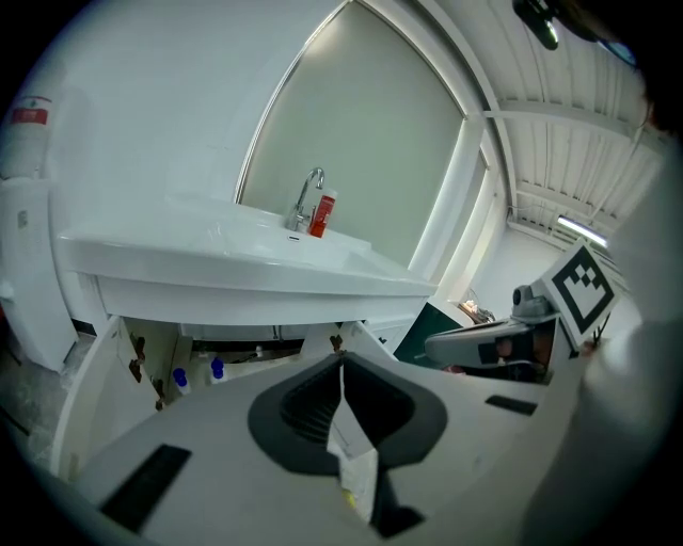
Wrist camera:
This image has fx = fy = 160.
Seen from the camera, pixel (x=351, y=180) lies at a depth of 93.2 centimeters.
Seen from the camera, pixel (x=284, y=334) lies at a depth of 94.1 centimeters.
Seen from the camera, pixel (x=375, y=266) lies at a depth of 66.1 centimeters.
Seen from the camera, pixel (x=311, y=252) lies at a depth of 68.5 centimeters.
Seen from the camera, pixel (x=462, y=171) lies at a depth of 129.8 centimeters.
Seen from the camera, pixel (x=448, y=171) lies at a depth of 136.9 centimeters.
